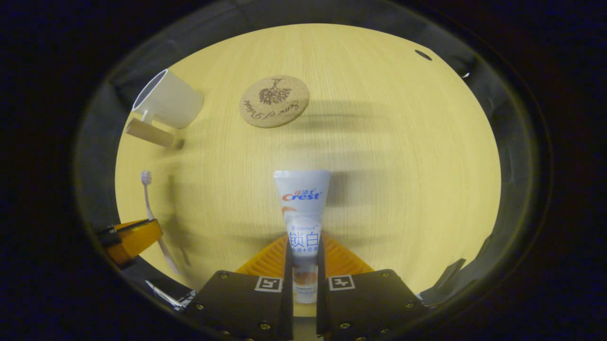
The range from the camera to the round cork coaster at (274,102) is 18 centimeters.
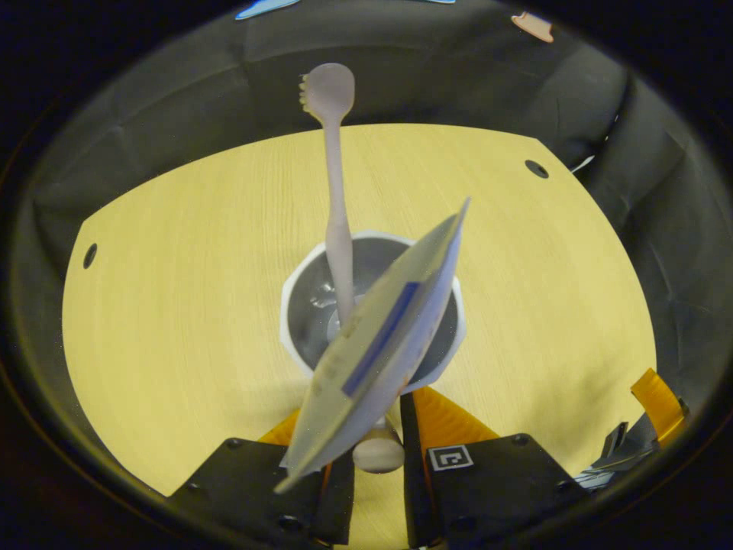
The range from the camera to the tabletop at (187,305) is 23 centimeters.
